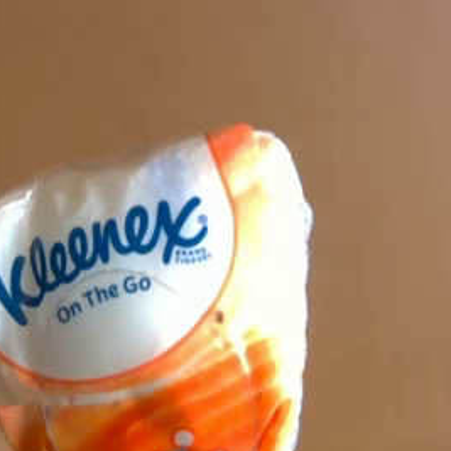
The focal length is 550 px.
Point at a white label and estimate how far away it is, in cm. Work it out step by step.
Position in the image: (95, 255)
Edges: (79, 170), (126, 370)
Size in pixels = sqrt((126 - 79)^2 + (370 - 170)^2) = 205 px
Physical size: about 2.8 cm
Distance = focal length * physical size / size in pixels = 550 * 2.8 / 205 = 7.5 cm
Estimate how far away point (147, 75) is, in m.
0.514
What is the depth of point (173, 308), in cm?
7.0
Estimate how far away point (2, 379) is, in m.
0.075
